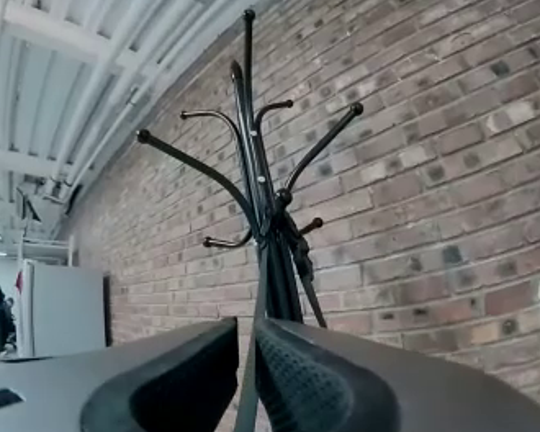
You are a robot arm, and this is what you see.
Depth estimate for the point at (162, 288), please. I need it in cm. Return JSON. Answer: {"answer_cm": 109.5}
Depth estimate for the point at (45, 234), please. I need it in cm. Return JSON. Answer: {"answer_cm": 322.5}
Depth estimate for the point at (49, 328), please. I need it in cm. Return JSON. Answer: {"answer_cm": 111.3}
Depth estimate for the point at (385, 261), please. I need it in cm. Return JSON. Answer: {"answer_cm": 55.4}
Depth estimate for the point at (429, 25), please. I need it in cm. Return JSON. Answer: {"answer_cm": 50.6}
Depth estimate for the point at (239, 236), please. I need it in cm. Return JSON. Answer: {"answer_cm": 83.6}
